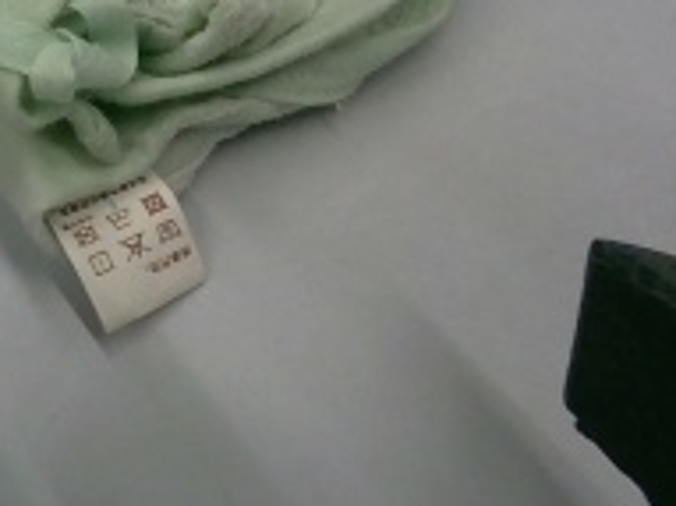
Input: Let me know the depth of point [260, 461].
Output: I'd say 4.5 inches.
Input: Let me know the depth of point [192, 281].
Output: I'd say 5.0 inches.
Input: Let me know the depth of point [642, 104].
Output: I'd say 6.3 inches.
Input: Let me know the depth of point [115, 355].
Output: I'd say 4.7 inches.
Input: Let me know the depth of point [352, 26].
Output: I'd say 5.6 inches.
